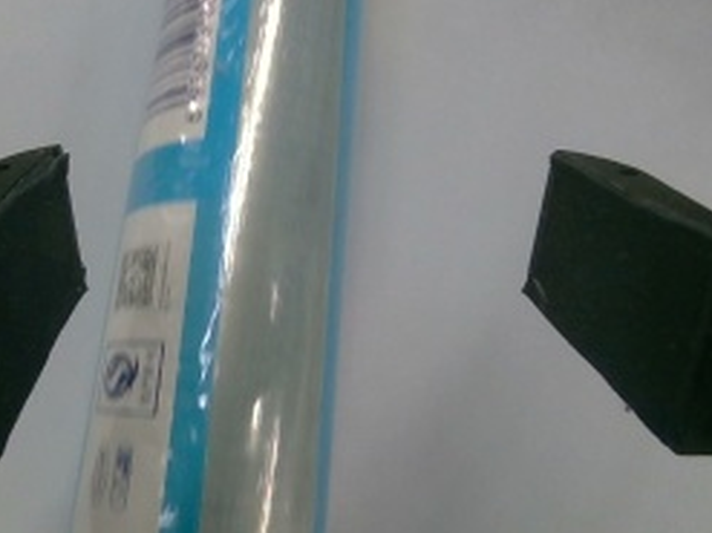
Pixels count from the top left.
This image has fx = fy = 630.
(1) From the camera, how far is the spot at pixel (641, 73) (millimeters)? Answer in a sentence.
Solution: Looking through the camera, the spot at pixel (641, 73) is about 247 millimeters away.
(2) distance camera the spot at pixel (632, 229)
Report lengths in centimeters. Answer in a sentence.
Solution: The estimated depth of the spot at pixel (632, 229) from the camera is 9.0 centimeters.
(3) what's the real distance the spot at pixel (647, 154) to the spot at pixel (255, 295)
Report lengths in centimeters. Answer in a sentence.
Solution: The distance separating the spot at pixel (647, 154) and the spot at pixel (255, 295) is roughly 17.0 centimeters.
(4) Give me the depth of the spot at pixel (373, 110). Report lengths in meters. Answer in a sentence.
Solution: The spot at pixel (373, 110) has a depth from the camera of 0.217 meters.
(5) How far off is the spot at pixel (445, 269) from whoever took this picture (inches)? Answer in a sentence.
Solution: From the viewpoint of this photo, the spot at pixel (445, 269) is 8.3 inches away.
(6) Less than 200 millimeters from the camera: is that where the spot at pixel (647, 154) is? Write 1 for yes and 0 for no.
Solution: 0
